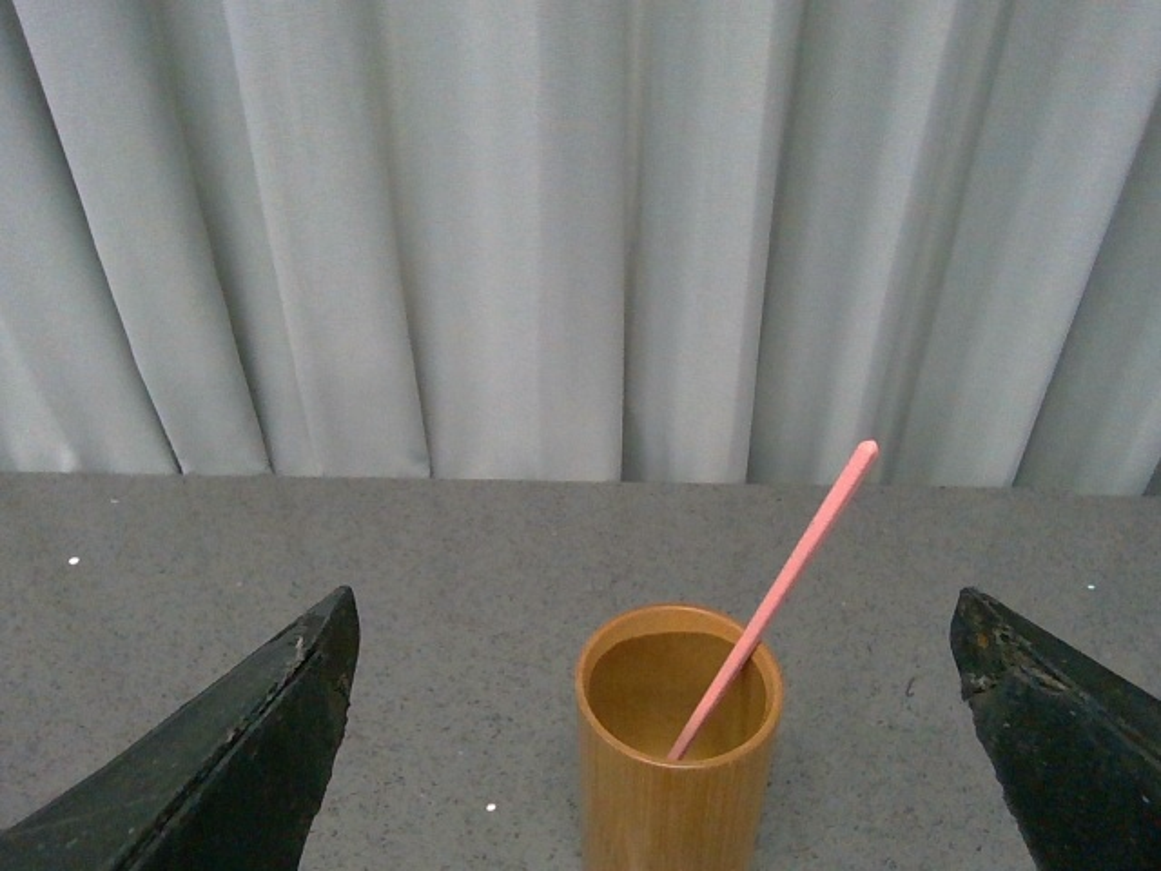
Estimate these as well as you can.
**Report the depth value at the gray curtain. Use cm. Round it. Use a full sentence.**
The z-distance from the camera to the gray curtain is 56 centimetres.

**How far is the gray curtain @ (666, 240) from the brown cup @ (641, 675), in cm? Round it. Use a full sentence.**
Measured in 3D, the distance from the gray curtain @ (666, 240) to the brown cup @ (641, 675) is 35 centimetres.

